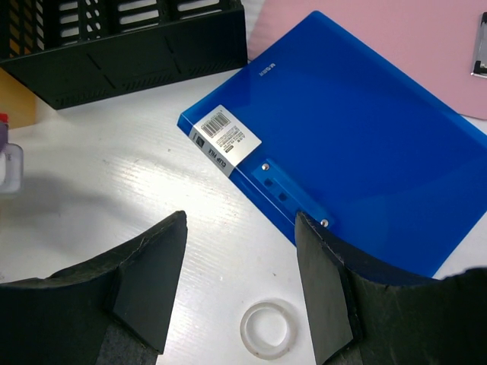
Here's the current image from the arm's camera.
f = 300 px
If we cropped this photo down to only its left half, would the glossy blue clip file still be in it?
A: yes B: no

B

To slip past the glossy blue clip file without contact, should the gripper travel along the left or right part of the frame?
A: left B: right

A

